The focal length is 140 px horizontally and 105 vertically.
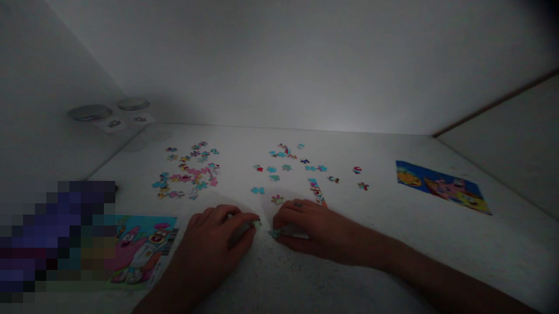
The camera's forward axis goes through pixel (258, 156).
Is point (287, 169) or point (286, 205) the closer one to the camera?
point (286, 205)

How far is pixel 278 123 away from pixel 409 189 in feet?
1.189

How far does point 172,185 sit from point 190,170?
0.160 feet

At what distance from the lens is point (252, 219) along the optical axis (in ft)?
0.726

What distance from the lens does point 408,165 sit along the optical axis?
0.340m

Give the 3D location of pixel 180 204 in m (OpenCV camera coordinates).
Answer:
(-0.138, 0.112, 0.241)

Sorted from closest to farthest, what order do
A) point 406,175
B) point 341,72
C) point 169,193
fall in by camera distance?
point 169,193 → point 406,175 → point 341,72

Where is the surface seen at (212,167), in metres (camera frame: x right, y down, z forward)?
(-0.101, 0.033, 0.302)

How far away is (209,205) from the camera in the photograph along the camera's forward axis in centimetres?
24.3

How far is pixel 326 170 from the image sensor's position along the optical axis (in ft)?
1.041

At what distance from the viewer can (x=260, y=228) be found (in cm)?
21.7

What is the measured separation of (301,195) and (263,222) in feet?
0.310

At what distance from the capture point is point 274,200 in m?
0.254

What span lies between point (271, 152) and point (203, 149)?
0.172 metres

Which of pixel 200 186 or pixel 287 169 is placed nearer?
pixel 200 186

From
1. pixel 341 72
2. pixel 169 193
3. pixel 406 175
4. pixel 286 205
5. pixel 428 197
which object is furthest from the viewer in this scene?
pixel 341 72

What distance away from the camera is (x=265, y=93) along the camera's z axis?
38.6cm

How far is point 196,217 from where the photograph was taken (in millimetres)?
204

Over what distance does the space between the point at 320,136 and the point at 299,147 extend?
83 millimetres

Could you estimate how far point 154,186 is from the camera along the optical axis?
0.261 meters

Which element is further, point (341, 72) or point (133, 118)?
point (341, 72)

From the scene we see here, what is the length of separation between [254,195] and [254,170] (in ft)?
0.231

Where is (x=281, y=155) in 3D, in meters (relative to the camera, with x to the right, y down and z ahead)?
(0.058, -0.002, 0.341)
